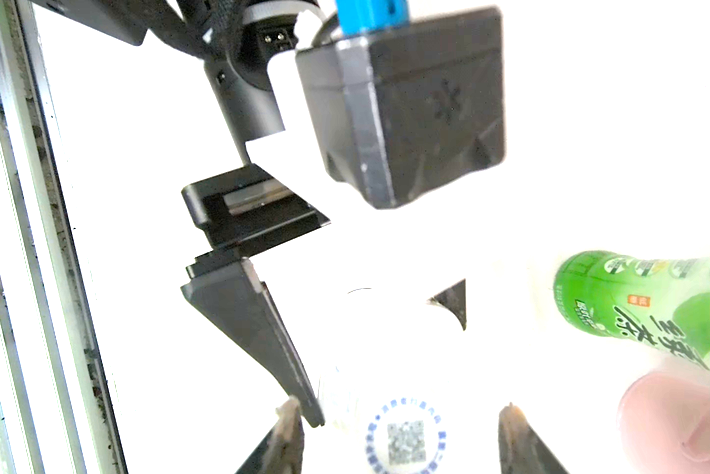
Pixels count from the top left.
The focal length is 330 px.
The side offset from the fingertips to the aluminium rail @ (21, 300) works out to 31 cm to the left.
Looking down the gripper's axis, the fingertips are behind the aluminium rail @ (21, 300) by 15 cm.
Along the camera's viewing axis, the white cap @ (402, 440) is 9 cm out.
